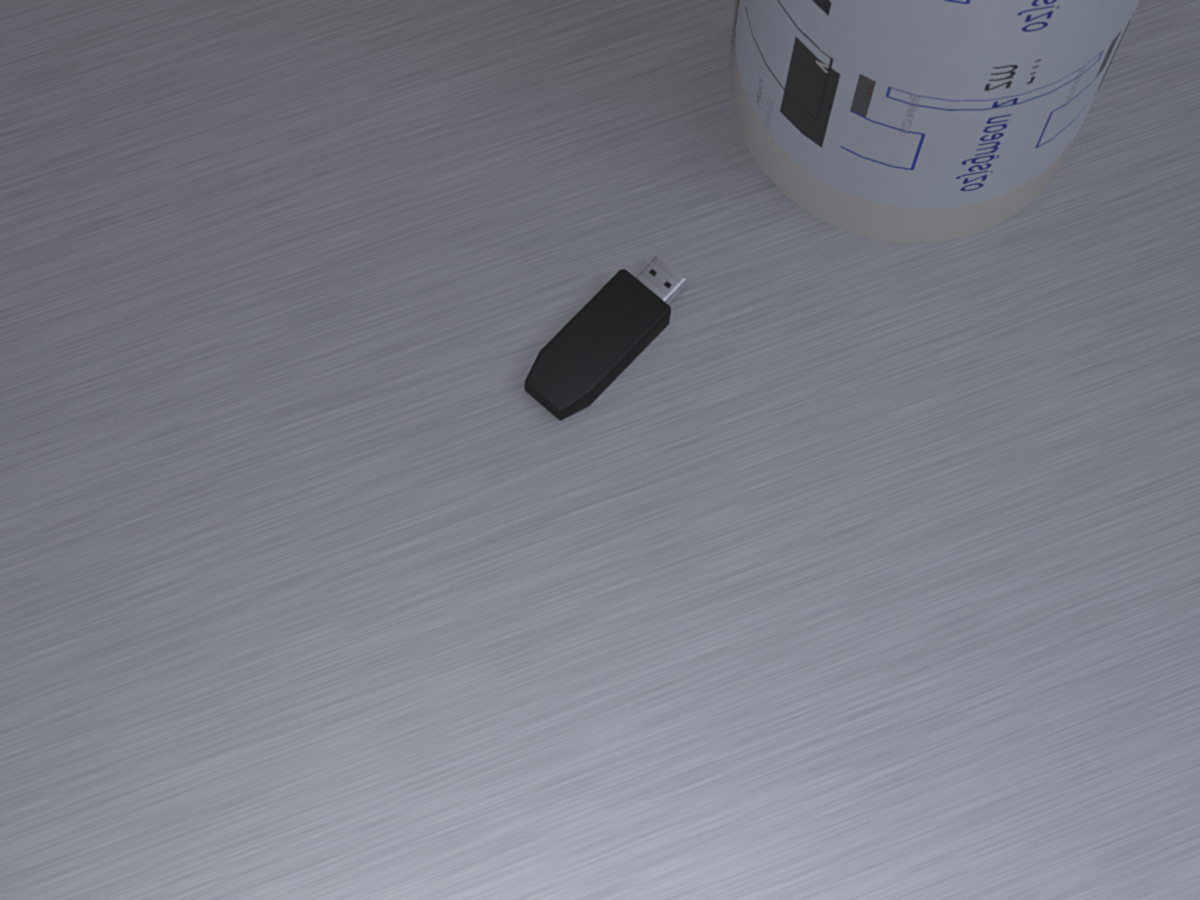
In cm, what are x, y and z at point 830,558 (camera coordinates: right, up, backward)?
(4.2, -2.0, -44.2)

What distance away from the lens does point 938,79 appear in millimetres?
404

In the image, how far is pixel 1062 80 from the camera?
1.353ft

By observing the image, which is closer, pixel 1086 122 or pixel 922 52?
pixel 922 52

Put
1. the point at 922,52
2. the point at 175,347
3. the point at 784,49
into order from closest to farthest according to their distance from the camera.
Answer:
the point at 922,52
the point at 784,49
the point at 175,347

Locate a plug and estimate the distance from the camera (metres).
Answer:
[603, 338], 0.447 metres

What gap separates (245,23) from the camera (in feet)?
1.559

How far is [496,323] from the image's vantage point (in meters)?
0.456

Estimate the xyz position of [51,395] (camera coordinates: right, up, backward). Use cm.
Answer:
(-10.0, 1.0, -44.8)

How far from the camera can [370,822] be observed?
1.389ft

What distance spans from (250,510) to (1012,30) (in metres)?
0.159

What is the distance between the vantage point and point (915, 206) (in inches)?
17.65

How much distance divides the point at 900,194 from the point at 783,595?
76mm

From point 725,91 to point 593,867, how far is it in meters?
0.153

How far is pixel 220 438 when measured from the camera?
1.464 feet

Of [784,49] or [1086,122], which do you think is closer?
[784,49]

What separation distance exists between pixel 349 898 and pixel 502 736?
0.038m

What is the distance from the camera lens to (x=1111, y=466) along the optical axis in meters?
0.449
